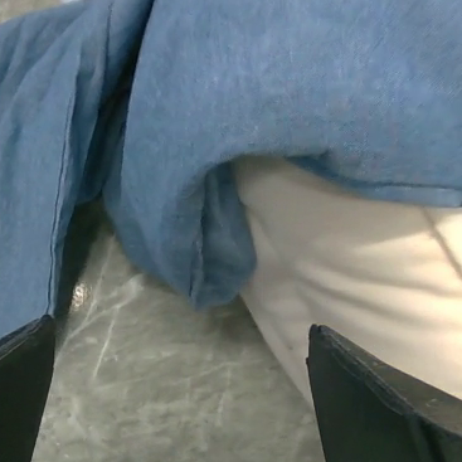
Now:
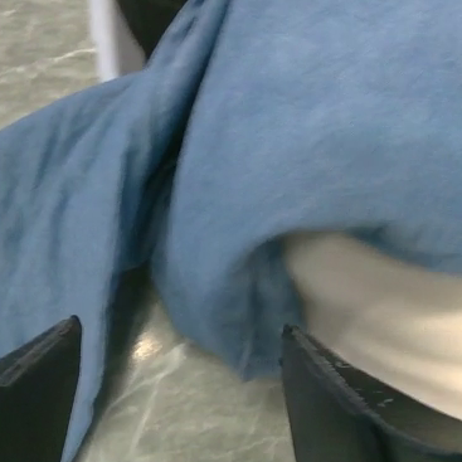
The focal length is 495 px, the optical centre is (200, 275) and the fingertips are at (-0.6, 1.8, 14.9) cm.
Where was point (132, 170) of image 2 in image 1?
[84, 95]
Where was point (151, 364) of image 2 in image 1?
[108, 295]
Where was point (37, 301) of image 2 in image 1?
out of view
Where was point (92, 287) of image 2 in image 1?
[45, 221]
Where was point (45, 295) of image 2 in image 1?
out of view
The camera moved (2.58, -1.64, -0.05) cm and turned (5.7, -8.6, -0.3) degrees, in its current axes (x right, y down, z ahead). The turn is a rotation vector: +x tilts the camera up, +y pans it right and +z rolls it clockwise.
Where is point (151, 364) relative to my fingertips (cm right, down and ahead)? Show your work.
In image 1: (108, 295)
Lens distortion: small
With the camera's turn undone = (108, 295) rotated by (-5.7, 8.6, 0.3) degrees = (183, 344)
Shift in x = 183 - 151 = 32 px
Pixels from centre = 183 - 200 = -17 px
Depth = (focal length * move right - pixels from centre * move ahead) / shift = (495 * 2.58 - (-17) * (-0.05)) / 32 = (1277.1 - 0.85) / 32 = 1276.25 / 32 = 39.9 cm
Right of the camera = (x - centre x) * depth / focal length = (151 - 200) * 39.9 / 495 = -3.9 cm
Down from the camera = (y - centre y) * depth / focal length = (364 - 275) * 39.9 / 495 = 7.2 cm
Offset = (right, down, depth) - fingertips = (-3.9, 7.2, 39.9) - (-0.6, 1.8, 14.9) = (-3.3, 5.4, 25.0) cm
Between the fingers? no
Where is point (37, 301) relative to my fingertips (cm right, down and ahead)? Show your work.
In image 1: out of view, so can't triangulate
Estimated depth ≈ 36.7 cm
Right of the camera = (x - centre x) * depth / focal length = (37 - 200) * 36.7 / 495 = -12.1 cm
Down from the camera = (y - centre y) * depth / focal length = (301 - 275) * 36.7 / 495 = 1.9 cm
Offset = (right, down, depth) - fingertips = (-12.1, 1.9, 36.7) - (-0.6, 1.8, 14.9) = (-11.5, 0.1, 21.8) cm
Between the fingers? no
